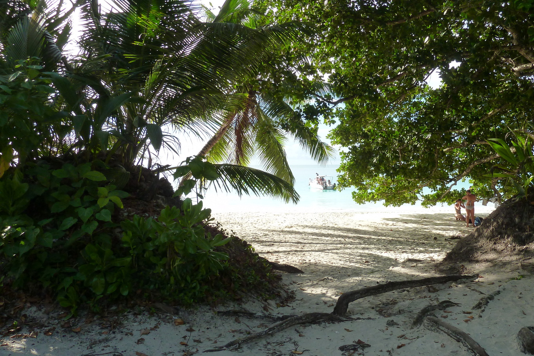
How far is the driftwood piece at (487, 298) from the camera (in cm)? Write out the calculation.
Edges: (501, 289), (480, 312)
Actual size ≈ 31.6 cm
Size in pixels = sqrt((501 - 480)^2 + (312 - 289)^2) = 31 px
Focal length ≈ 370 px
Distance from the camera = focal length * actual size / size in pixels = 370 * 31.6 / 31 = 377.2 cm
